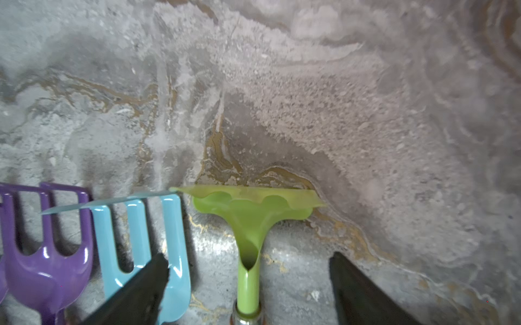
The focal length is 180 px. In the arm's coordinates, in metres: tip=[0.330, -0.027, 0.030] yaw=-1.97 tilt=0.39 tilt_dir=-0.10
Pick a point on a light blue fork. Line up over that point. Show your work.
Light blue fork: pixel (176, 298)
Where the gripper would land: (254, 247)
Error right in the picture ≈ -0.056 m
Error up in the picture ≈ -0.044 m
Picture right, in the arm's axes = (cos(yaw), sin(yaw)) = (cos(-1.97), sin(-1.97)) = (-0.389, -0.921)
Picture up, in the arm's axes = (-sin(yaw), cos(yaw)) = (0.921, -0.389)
Move = error right × picture right + error up × picture up = -0.056 × (-0.389, -0.921) + (-0.044) × (0.921, -0.389) = (-0.019, 0.069) m
New position = tip + move = (0.330, -0.027) + (-0.019, 0.069) = (0.311, 0.042) m
Length of the move = √((-0.019)² + 0.069²) = 0.072 m
Lined up already (within 0.02 m)? 0.072 ≥ 0.02, so no
